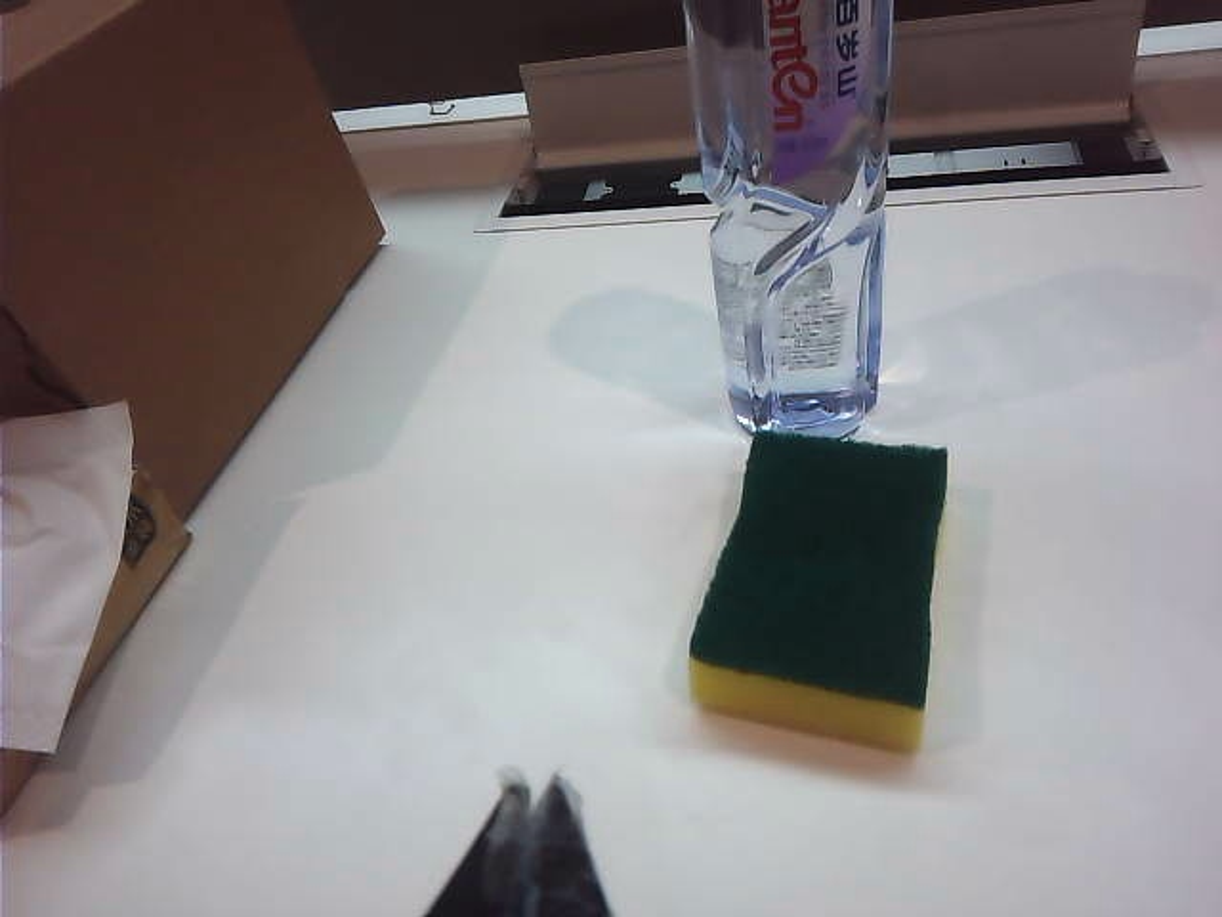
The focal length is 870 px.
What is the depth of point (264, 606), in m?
0.344
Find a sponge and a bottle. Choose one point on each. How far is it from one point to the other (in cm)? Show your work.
Sponge: pixel (812, 625), depth ≈ 26.5 cm
Bottle: pixel (791, 75), depth ≈ 24.6 cm
Gap in the image plane ≈ 15.9 cm
Depth gap = 26.5 - 24.6 = 1.9 cm
Distance = √(gap in the image plane² + depth gap²) = √(15.9² + 1.9²) = 16.0 cm
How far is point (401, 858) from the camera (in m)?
0.262
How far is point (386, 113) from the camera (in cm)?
68.8
